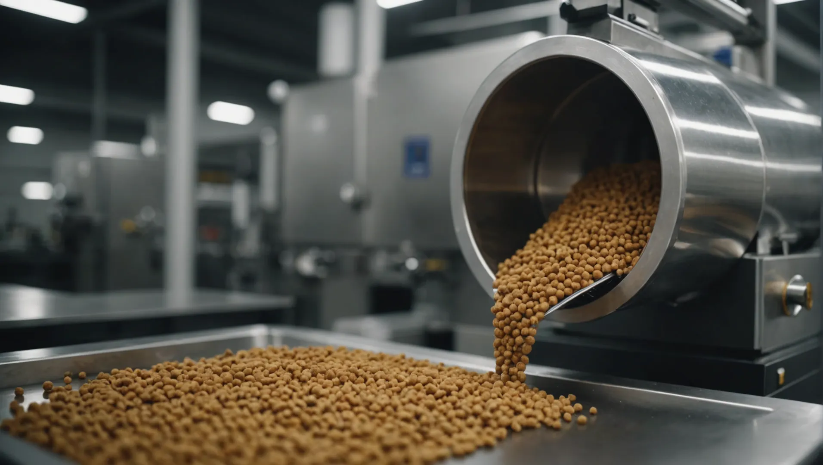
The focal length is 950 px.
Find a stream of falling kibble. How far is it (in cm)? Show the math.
Position in the image: (572, 253)
Endpoints: (495, 357), (653, 161)
Span in pixels = √((653 - 495)² + (357 - 161)²) = 252 px
True span ≈ 25.0 cm
Depth = focal length · true span / span in pixels = 950 · 25.0 / 252 = 94.2 cm
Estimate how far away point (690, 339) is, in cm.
96.8
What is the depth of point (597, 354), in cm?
101.1
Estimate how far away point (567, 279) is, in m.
0.913
